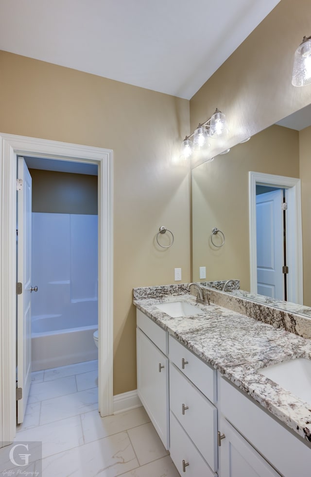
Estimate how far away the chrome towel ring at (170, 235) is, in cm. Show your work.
Edge pixels: (164, 226), (164, 249)
Physical span ≈ 19.8 cm
Span in the image = 249 - 226 = 23 px
Focal length ≈ 240 px
Depth = focal length · physical span / span in the image = 240 · 19.8 / 23 = 206.6 cm
